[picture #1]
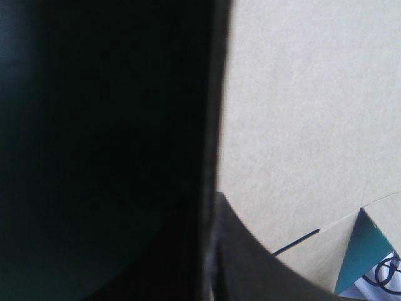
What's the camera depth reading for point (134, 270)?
Depth: 7.0 cm.
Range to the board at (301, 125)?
19.4 cm, roughly.
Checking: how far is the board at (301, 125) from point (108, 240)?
Close to 12.9 cm.
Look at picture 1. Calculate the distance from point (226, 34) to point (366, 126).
It's about 16.3 cm.
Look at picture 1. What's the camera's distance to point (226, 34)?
I'd say 13.9 cm.
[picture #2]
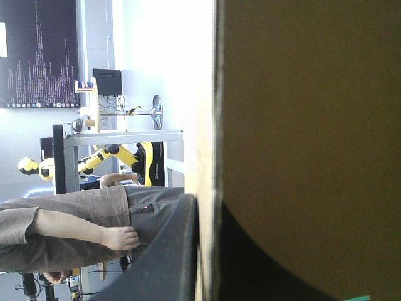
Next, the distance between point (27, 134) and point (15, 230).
~395.2 cm
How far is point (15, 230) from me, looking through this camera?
Point (15, 230) sits about 98.5 cm away.
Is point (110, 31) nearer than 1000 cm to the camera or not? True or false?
True
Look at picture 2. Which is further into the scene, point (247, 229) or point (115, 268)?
Point (115, 268) lies farther out.
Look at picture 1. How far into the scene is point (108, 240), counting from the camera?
Close to 13.7 cm.
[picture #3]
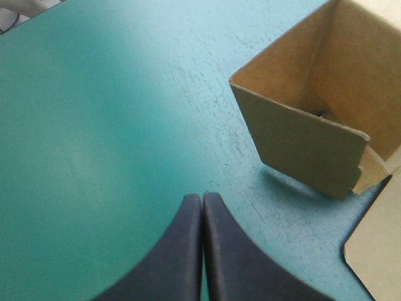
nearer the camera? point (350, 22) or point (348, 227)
Point (350, 22) is nearer the lens.
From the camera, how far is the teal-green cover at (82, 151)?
Roughly 45.4 cm.
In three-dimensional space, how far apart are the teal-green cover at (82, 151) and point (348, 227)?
That's roughly 36.2 cm.
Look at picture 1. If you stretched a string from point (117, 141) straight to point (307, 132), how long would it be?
Just about 12.9 cm.
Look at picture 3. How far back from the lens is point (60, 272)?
Around 39.9 cm.
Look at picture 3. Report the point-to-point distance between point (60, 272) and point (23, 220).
It comes to 9.4 cm.
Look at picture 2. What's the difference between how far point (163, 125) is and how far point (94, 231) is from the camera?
Just about 262.6 cm.
